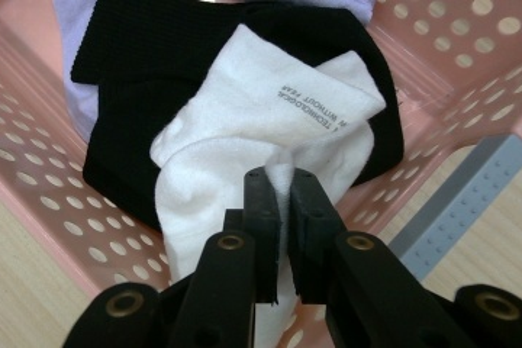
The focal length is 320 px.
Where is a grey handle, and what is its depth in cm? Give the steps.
Pixel: (451, 208)
Opposite edges: (442, 184), (477, 215)
Size in pixels = sqrt((477 - 442)^2 + (215 - 184)^2) = 47 px
Real size ≈ 1.6 cm
Distance from the camera = focal length * real size / size in pixels = 320 * 1.6 / 47 = 10.9 cm
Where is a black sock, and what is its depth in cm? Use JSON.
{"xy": [132, 65], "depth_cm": 18.5}
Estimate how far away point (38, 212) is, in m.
0.119
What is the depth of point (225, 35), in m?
0.171
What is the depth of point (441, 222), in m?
0.106
